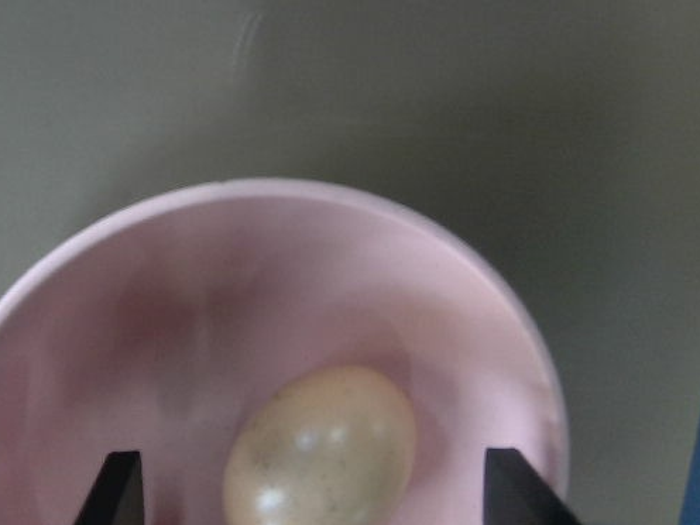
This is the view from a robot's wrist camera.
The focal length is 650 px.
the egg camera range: 16cm
